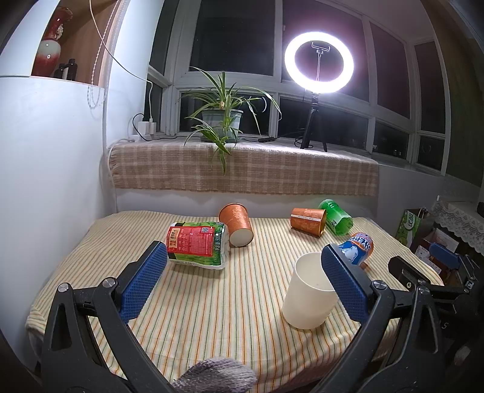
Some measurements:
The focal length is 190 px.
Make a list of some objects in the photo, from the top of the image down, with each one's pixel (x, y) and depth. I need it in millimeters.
- ring light: [315, 86], 560 mm
- potted spider plant: [219, 117], 587 mm
- plaid cloth: [278, 167], 531 mm
- orange paper cup: [235, 215], 402 mm
- orange paper cup: [312, 221], 430 mm
- red green snack package: [205, 245], 280 mm
- white plastic cup: [310, 297], 173 mm
- plaid cloth: [192, 315], 214 mm

